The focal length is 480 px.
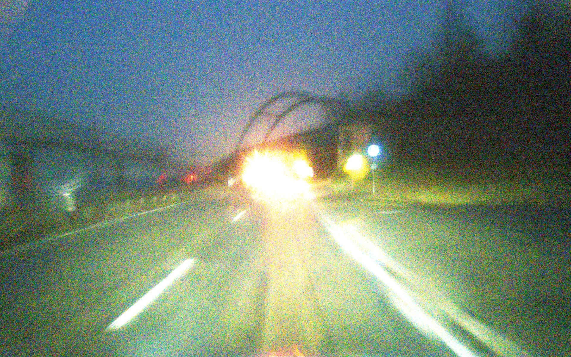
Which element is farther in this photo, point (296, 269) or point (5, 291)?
point (296, 269)

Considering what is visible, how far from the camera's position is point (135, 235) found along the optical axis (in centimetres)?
1279

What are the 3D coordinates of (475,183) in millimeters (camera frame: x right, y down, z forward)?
(8112, 322, 21055)

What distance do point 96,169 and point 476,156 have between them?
165ft

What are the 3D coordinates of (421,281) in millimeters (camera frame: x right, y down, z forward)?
(2046, 1563, 7464)

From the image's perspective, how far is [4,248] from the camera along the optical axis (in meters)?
10.5

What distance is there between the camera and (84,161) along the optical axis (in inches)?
2350

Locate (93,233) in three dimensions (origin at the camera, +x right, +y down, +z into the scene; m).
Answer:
(-5.64, 1.56, 13.75)

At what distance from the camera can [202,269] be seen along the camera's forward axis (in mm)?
8290

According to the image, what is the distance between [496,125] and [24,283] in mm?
23134

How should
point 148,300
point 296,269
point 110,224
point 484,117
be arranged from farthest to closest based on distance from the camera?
point 484,117 → point 110,224 → point 296,269 → point 148,300

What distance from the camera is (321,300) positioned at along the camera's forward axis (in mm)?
6319

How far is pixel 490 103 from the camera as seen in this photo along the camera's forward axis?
2678 centimetres

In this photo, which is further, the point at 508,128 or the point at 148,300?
the point at 508,128

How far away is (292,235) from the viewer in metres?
13.2

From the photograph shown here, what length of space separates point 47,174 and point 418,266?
4947cm

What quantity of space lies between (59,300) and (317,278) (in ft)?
12.5

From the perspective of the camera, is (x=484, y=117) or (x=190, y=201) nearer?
(x=484, y=117)

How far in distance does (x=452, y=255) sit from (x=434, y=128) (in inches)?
880

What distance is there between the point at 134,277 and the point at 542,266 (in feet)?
20.9

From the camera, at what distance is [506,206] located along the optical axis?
57.7ft

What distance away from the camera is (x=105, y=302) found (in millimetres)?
6178

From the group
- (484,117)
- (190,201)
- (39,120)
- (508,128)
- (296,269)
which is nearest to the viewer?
(296,269)
